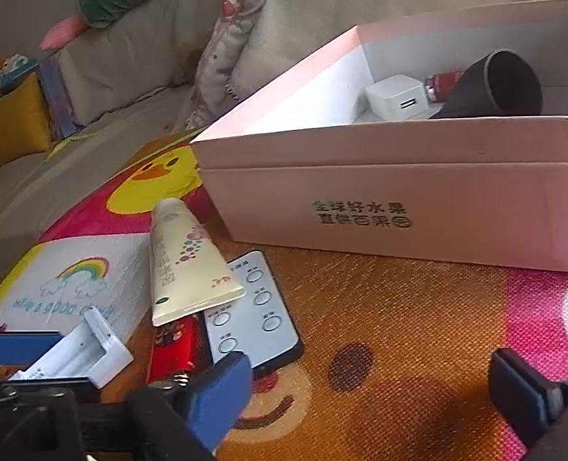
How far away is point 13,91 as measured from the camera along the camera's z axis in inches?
59.58

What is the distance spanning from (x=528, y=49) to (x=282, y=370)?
267 mm

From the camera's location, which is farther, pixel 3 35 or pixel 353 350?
pixel 3 35

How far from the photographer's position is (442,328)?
17.6 cm

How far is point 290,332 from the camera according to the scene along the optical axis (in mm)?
199

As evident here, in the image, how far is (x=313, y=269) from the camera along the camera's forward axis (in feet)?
0.789

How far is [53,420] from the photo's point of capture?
79 millimetres

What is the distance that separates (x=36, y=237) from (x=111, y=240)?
0.629 metres

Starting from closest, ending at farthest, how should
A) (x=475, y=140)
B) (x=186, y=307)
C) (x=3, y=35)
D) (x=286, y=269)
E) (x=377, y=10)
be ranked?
(x=475, y=140), (x=186, y=307), (x=286, y=269), (x=377, y=10), (x=3, y=35)

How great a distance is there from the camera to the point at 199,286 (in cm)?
22.8

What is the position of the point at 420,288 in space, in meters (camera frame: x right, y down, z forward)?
(0.057, 0.024, 0.198)

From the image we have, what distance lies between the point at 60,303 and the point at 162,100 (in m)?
0.851

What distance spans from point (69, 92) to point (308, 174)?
1482 millimetres

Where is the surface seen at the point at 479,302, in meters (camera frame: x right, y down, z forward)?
(0.075, 0.028, 0.177)

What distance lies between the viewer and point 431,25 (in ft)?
1.077

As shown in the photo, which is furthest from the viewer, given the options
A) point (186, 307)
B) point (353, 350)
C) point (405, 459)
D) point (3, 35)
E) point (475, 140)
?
point (3, 35)

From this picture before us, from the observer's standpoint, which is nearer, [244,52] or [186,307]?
[186,307]

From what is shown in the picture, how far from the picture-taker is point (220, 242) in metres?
0.299

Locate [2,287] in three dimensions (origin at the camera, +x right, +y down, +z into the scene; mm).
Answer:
(-256, 48, 387)

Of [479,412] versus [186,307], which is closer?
[479,412]

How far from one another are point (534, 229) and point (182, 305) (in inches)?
6.02

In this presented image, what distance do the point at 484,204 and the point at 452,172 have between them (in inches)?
0.68

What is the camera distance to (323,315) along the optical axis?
210 mm
